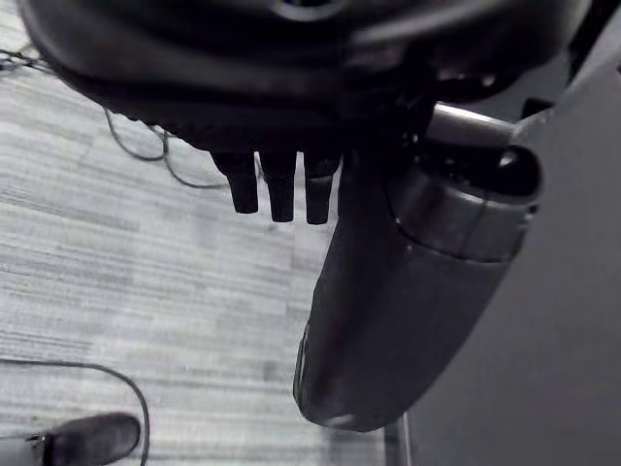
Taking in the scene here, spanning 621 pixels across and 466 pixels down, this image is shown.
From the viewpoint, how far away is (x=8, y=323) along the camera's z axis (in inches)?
18.58

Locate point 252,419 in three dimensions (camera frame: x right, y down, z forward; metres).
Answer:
(-0.135, 0.324, 0.548)

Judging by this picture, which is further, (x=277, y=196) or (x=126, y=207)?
(x=126, y=207)

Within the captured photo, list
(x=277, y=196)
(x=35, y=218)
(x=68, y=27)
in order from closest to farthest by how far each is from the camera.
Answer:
(x=68, y=27), (x=277, y=196), (x=35, y=218)

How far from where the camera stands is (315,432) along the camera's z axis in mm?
582

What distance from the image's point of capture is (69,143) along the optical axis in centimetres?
62.1

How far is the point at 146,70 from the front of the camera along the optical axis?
39mm

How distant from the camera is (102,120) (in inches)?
26.41

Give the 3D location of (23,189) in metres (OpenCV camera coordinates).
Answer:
(-0.576, -0.107, 0.554)

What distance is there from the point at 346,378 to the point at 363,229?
0.159 feet

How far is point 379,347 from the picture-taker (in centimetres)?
7.4

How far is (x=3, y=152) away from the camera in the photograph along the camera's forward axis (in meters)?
0.562

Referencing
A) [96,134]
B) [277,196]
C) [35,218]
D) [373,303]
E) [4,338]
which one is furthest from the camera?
[96,134]

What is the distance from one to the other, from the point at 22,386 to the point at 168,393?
21.2cm

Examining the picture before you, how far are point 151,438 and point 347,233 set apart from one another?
605 millimetres

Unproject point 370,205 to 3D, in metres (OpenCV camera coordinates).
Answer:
(0.009, -0.008, 0.059)

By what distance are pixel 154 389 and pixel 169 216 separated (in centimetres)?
34.2

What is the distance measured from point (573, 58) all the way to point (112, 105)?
0.343 feet

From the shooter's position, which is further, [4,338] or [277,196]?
[4,338]

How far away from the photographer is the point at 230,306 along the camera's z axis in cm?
61.5

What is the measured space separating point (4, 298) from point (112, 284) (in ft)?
0.505

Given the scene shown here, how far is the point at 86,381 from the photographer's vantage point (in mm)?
485

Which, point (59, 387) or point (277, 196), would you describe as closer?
point (277, 196)
